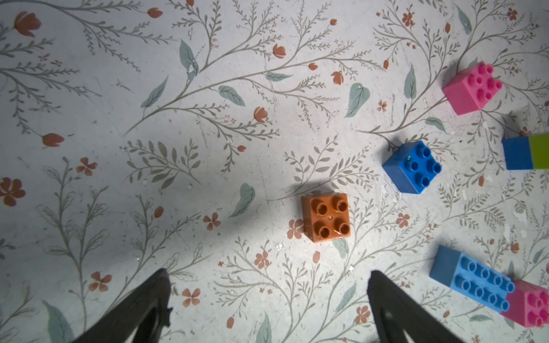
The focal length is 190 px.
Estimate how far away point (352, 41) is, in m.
0.175
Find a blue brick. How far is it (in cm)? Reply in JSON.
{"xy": [456, 270], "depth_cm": 17.0}
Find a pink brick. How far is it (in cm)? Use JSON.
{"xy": [473, 87], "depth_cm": 17.5}
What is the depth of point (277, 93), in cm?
16.1
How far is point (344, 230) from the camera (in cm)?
14.6
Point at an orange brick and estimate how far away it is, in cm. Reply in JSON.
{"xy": [324, 207], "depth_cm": 14.3}
